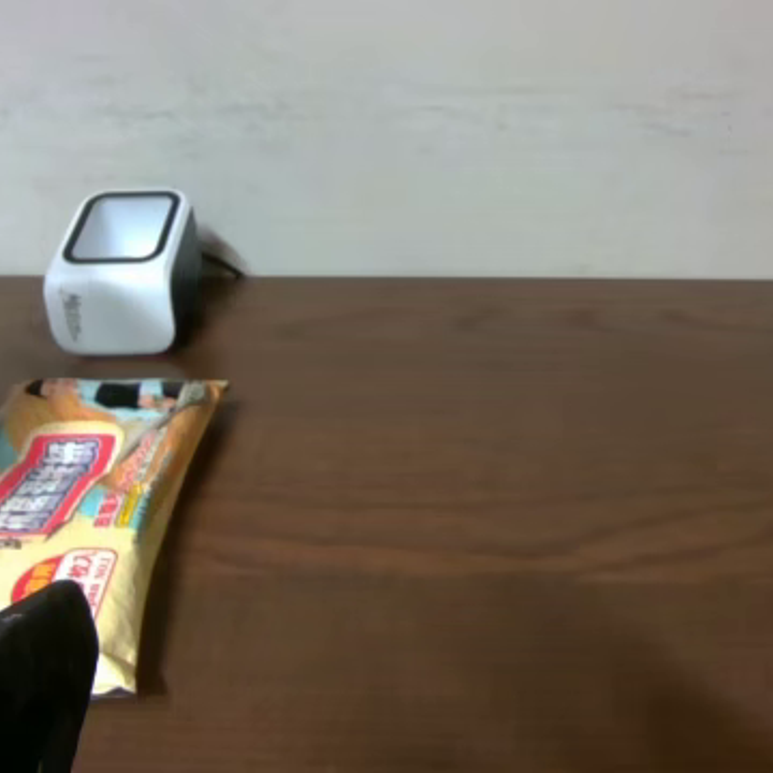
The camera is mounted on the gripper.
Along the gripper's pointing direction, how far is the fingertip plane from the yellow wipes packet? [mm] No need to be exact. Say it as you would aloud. One hundred eighty-five millimetres
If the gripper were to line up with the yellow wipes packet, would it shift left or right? Left
